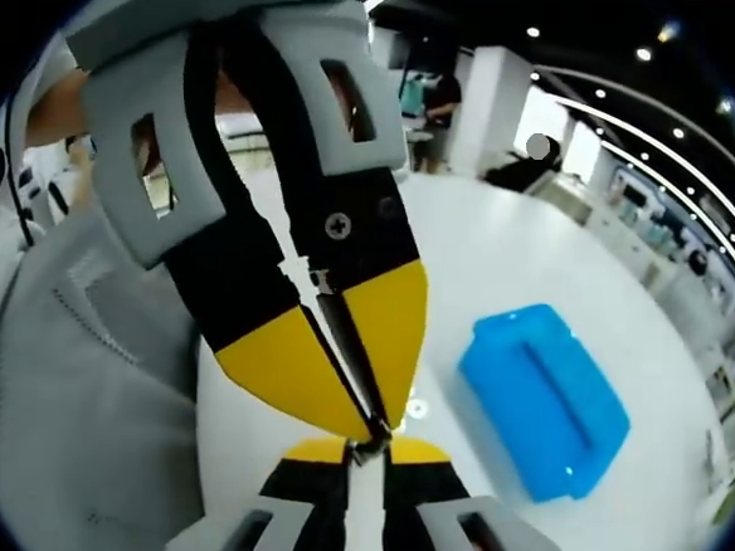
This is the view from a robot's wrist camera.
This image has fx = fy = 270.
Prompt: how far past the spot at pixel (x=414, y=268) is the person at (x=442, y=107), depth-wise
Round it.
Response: ~192 cm

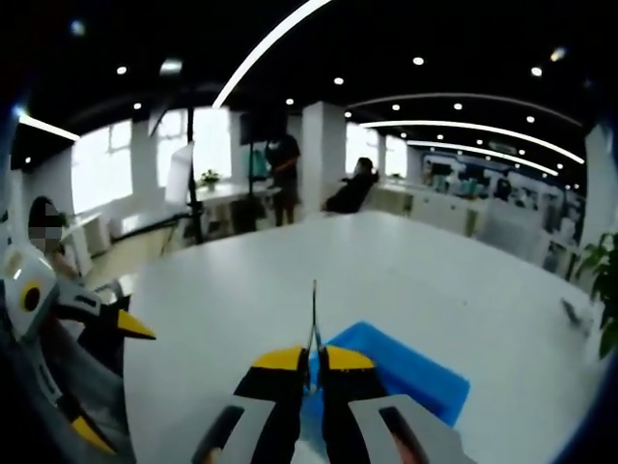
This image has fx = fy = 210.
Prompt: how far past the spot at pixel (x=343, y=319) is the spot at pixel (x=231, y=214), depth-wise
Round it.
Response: ~227 cm

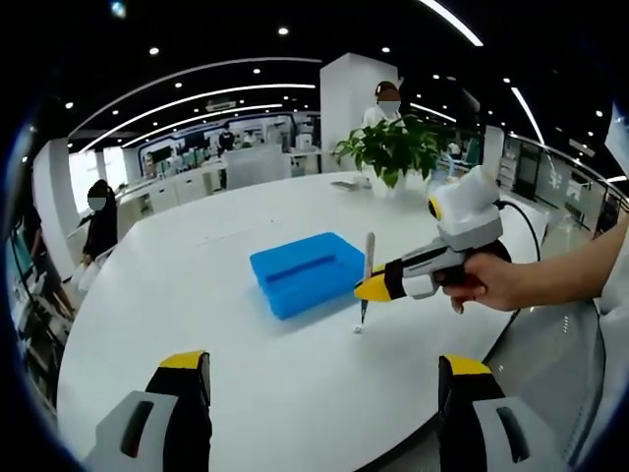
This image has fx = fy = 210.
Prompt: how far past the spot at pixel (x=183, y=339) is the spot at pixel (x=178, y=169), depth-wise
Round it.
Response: ~376 cm

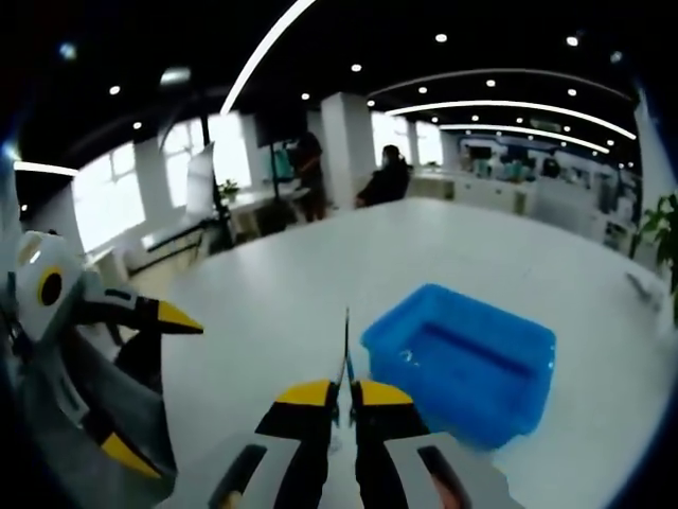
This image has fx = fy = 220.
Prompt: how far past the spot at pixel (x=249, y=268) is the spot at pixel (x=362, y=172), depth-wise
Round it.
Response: ~349 cm

